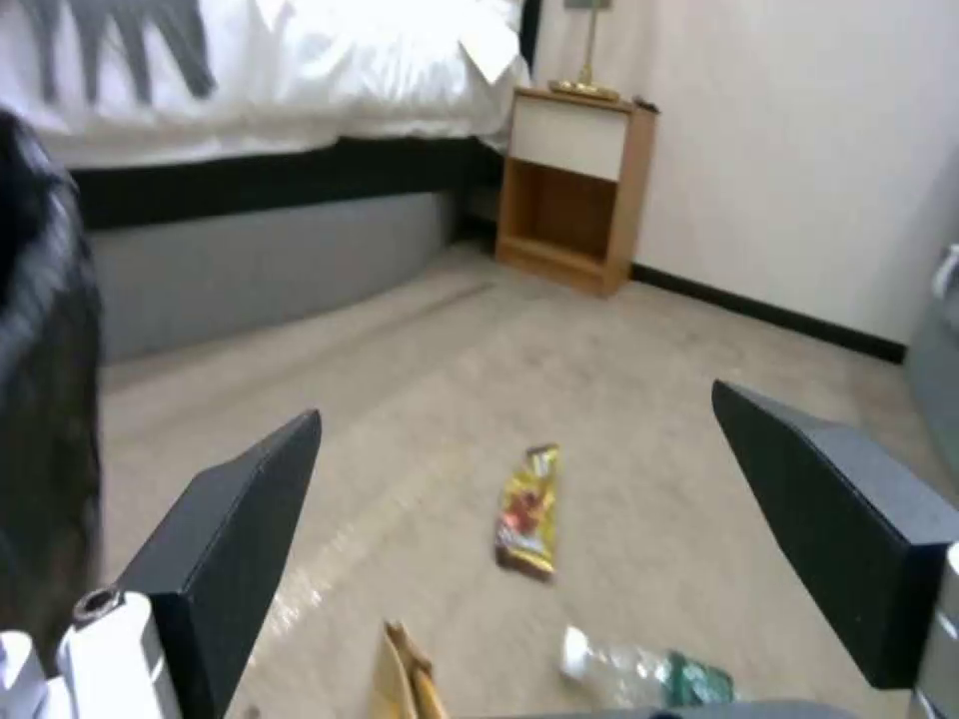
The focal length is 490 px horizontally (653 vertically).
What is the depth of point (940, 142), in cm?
130.7
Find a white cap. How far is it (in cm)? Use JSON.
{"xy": [574, 645], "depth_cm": 46.3}
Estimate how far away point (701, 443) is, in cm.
89.6
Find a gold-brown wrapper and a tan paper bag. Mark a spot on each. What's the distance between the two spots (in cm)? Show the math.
Gold-brown wrapper: at (527, 505), depth ≈ 65.8 cm
Tan paper bag: at (405, 690), depth ≈ 37.8 cm
Gap across the image ≈ 13.0 cm
Depth gap = 65.8 - 37.8 = 28.0 cm
Total distance = √(gap across the image² + depth gap²) = √(13.0² + 28.0²) = 30.9 cm
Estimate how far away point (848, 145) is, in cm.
140.4
